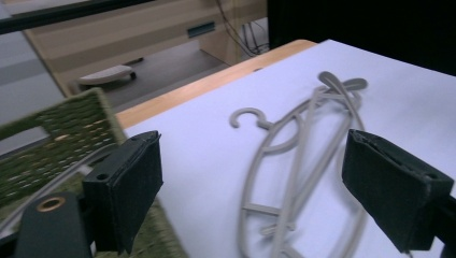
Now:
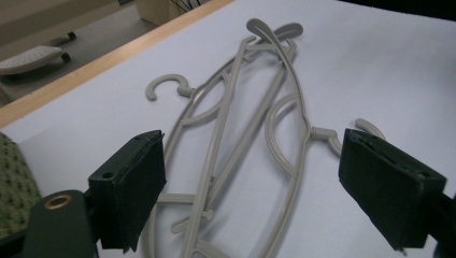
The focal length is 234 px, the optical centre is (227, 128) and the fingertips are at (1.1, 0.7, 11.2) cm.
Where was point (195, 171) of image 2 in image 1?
[275, 190]
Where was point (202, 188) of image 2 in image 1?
[286, 204]
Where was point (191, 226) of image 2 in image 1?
[279, 231]
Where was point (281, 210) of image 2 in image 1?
[350, 234]
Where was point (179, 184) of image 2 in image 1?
[262, 198]
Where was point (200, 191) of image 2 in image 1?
[284, 207]
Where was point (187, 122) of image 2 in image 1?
[267, 149]
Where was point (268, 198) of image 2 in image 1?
[337, 222]
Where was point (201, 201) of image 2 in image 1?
[285, 214]
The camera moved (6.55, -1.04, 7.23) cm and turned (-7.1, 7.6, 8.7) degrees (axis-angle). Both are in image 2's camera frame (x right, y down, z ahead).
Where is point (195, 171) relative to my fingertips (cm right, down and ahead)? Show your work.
In image 1: (275, 190)
Lens distortion: small
With the camera's turn undone = (275, 190) rotated by (7.1, -7.6, -8.7) degrees = (249, 154)
Disparity in x = 249 - 195 = 54 px
Pixels from centre = 249 - 227 = 22 px
Depth = (focal length * move right - pixels from centre * move ahead) / disparity = (234 * 6.55 - 22 * 7.23) / 54 = (1532.7 - 159.06) / 54 = 1373.64 / 54 = 25.4 cm
Right of the camera = (x - centre x) * depth / focal length = (195 - 227) * 25.4 / 234 = -3.5 cm
Down from the camera = (y - centre y) * depth / focal length = (171 - 128) * 25.4 / 234 = 4.7 cm
From the fingertips = (right, down, depth) - fingertips = (-3.5, 4.7, 25.4) - (1.1, 0.7, 11.2) = (-4.6, 4.0, 14.2) cm
Between the fingers? no
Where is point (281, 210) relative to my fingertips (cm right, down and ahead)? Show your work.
In image 1: (350, 234)
Lens distortion: small
With the camera's turn undone = (350, 234) rotated by (7.1, -7.6, -8.7) degrees = (320, 180)
Disparity in x = 320 - 281 = 39 px
Pixels from centre = 320 - 227 = 93 px
Depth = (focal length * move right - pixels from centre * move ahead) / disparity = (234 * 6.55 - 93 * 7.23) / 39 = (1532.7 - 672.39) / 39 = 860.31 / 39 = 22.1 cm
Right of the camera = (x - centre x) * depth / focal length = (281 - 227) * 22.1 / 234 = 5.1 cm
Down from the camera = (y - centre y) * depth / focal length = (210 - 128) * 22.1 / 234 = 7.7 cm
From the fingertips = (right, down, depth) - fingertips = (5.1, 7.7, 22.1) - (1.1, 0.7, 11.2) = (4.0, 7.0, 10.9) cm
Between the fingers? no
